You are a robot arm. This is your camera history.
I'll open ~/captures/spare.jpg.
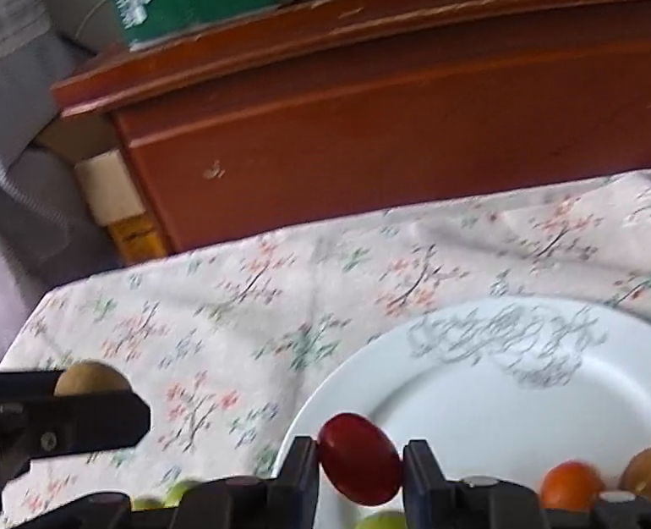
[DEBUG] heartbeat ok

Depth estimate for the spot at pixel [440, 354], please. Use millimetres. 314 millimeters
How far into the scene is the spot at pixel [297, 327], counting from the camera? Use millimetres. 384 millimeters
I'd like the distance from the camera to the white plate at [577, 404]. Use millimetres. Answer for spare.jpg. 270 millimeters
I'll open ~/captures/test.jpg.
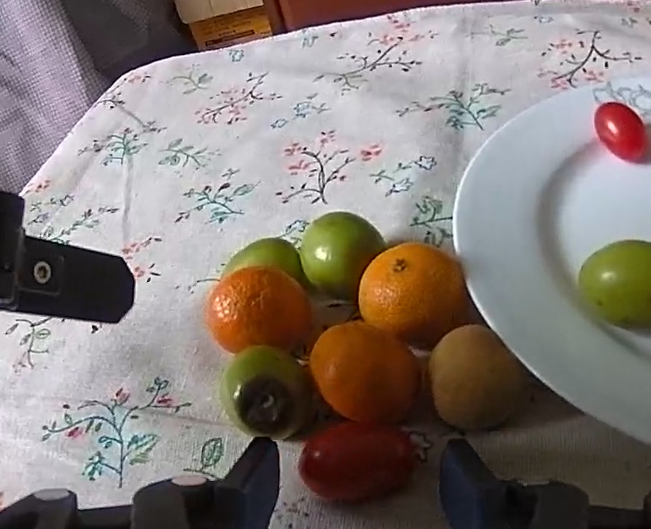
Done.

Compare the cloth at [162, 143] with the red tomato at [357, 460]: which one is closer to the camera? The red tomato
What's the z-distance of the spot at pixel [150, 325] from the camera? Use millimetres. 244 millimeters
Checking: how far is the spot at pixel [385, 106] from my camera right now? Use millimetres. 319 millimeters
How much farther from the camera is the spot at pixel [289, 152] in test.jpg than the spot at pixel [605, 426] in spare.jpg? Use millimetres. 61 millimeters
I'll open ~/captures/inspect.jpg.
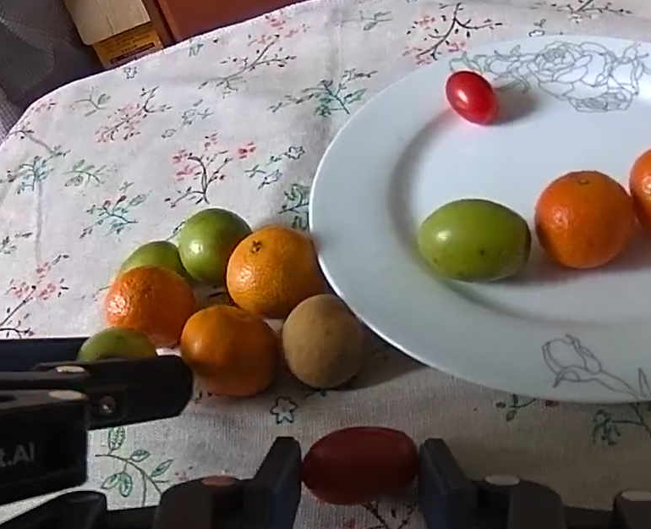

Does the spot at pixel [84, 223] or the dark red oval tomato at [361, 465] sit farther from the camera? The spot at pixel [84, 223]
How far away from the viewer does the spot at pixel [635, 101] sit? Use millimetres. 251 millimeters
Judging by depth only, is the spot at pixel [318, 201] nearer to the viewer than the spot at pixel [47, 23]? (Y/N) Y
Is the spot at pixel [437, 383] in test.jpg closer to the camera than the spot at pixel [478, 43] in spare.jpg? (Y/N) Y
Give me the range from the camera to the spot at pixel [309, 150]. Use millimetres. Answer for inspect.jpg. 294 millimeters
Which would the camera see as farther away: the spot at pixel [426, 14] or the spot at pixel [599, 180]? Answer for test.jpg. The spot at pixel [426, 14]
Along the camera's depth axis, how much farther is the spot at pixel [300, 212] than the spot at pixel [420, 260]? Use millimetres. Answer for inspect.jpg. 54 millimeters
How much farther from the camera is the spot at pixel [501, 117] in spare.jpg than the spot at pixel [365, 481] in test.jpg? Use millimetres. 222 millimeters
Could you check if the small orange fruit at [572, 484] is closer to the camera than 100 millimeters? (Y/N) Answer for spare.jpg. N
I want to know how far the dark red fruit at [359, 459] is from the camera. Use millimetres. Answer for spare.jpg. 136 millimeters
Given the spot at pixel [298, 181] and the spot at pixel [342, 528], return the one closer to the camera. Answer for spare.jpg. The spot at pixel [342, 528]
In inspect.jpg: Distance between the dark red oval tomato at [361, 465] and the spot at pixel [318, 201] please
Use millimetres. 123 millimeters
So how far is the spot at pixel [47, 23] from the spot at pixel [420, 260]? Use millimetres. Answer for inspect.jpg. 515 millimeters
